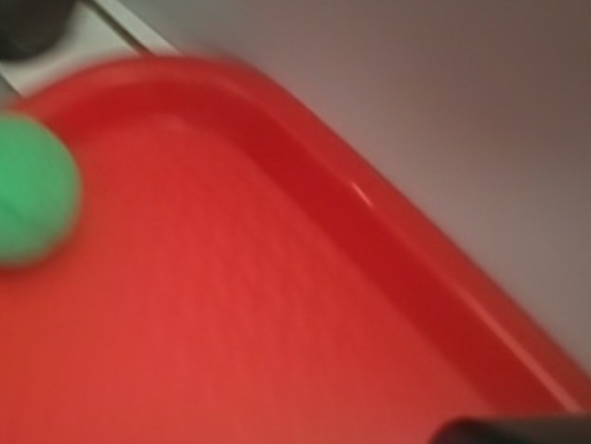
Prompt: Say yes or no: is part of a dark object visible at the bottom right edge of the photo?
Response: Yes, part of a dark object is visible at the bottom right edge.

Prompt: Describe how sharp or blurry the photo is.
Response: Blurry, with soft edges.

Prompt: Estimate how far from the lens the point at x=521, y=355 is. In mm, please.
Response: 176 mm

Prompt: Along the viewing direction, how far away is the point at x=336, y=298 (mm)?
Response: 185 mm

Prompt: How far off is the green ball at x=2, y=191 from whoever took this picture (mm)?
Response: 147 mm

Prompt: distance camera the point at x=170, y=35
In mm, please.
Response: 235 mm

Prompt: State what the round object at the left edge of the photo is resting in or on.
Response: The green ball is in the red tray.

